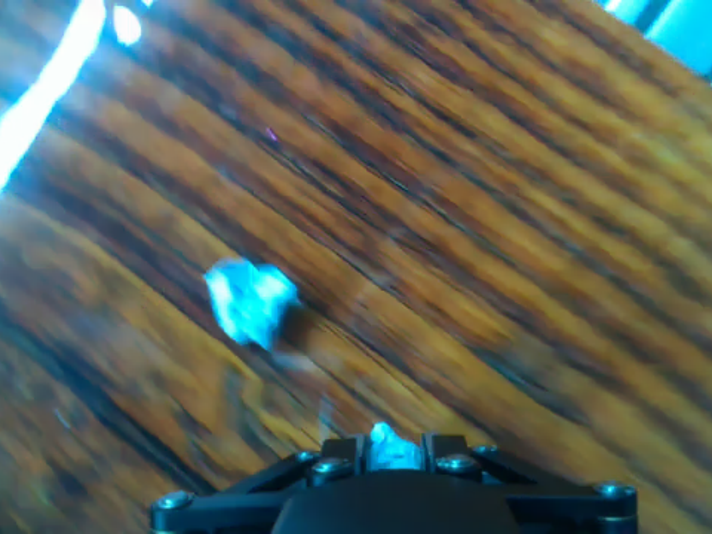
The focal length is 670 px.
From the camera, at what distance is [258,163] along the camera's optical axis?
1.137ft

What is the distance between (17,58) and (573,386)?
330mm

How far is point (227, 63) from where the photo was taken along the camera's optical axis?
0.342 meters

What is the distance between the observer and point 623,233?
344 mm

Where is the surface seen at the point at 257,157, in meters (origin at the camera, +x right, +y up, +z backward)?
(-0.050, 0.056, -0.346)

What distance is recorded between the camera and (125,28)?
13.47 inches

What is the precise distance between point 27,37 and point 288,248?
0.537 feet

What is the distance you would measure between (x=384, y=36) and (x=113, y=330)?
205 mm

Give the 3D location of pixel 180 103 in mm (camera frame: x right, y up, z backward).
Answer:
(-88, 82, -345)

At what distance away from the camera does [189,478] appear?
36.7cm

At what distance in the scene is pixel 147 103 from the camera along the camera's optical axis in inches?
13.59

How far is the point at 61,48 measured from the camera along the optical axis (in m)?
0.344

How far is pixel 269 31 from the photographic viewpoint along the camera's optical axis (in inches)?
13.37

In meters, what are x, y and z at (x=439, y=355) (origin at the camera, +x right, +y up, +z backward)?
(0.045, -0.047, -0.355)

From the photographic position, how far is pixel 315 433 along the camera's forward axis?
361mm

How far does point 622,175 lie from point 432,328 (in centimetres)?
12.7

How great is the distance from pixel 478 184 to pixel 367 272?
0.074 meters

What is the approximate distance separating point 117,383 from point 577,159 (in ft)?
0.874
